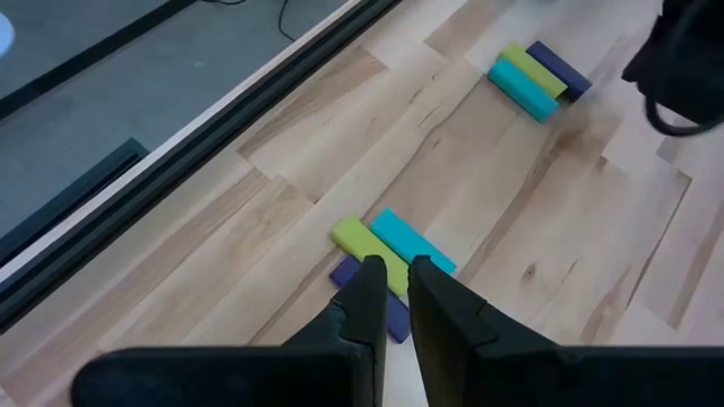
quick check: the spot at pixel (x=127, y=240) or the spot at pixel (x=18, y=93) closer to cam? Answer: spot at pixel (x=127, y=240)
How far away does the spot at pixel (x=437, y=209) sit from the point where this was shot in inches? Leave out the unit. Answer: 13.0
For this image, is the camera closer to the spot at pixel (x=122, y=261) or not, when compared with the spot at pixel (x=500, y=201)? Answer: Yes
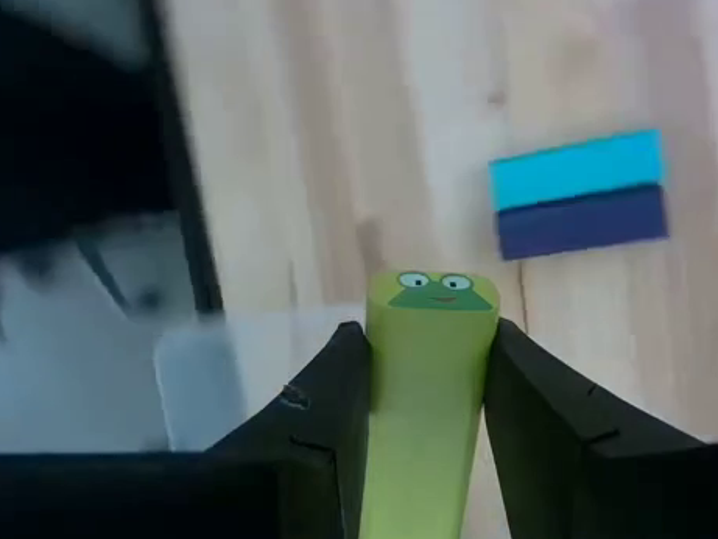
quick check: the yellow-green block at (x=427, y=360) or the spot at pixel (x=457, y=239) closer to cam? Answer: yellow-green block at (x=427, y=360)
How far away does the spot at pixel (x=536, y=408) sit from the point where this was shot in inches? Leave out the unit. Answer: 2.9
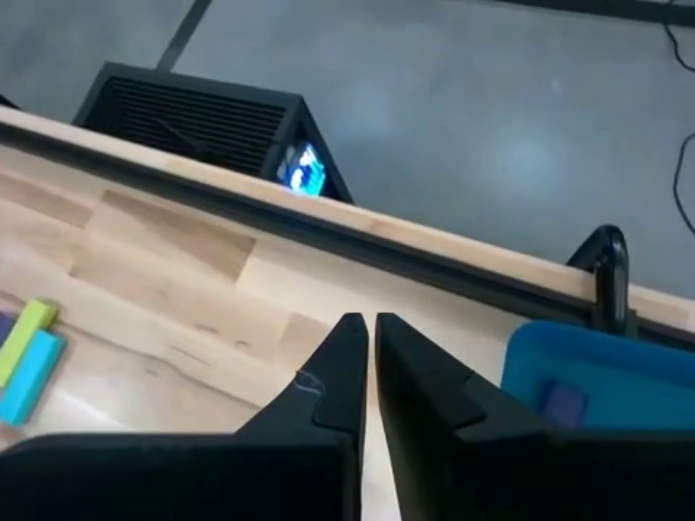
quick check: the spot at pixel (x=193, y=320) or the dark block at (x=568, y=403) closer to cam? Answer: dark block at (x=568, y=403)
How far away does the spot at pixel (x=608, y=404) sit from the point where this was shot in inches? Leave out the unit. Answer: 11.7
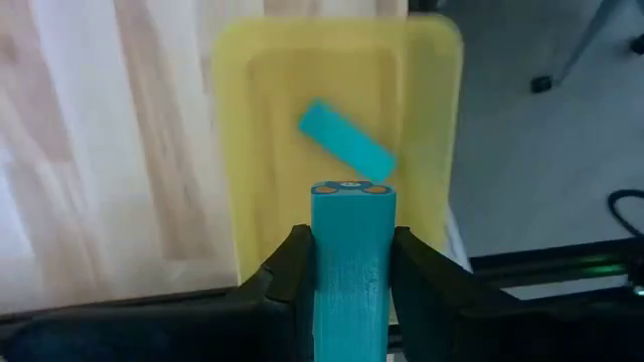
quick check: the cyan block at (x=350, y=292) or the yellow tray at (x=242, y=120) closer to cam? Answer: cyan block
How far away does the spot at pixel (x=277, y=70) sit from the point where this was shot in inches? Leave out the unit. Answer: 8.8
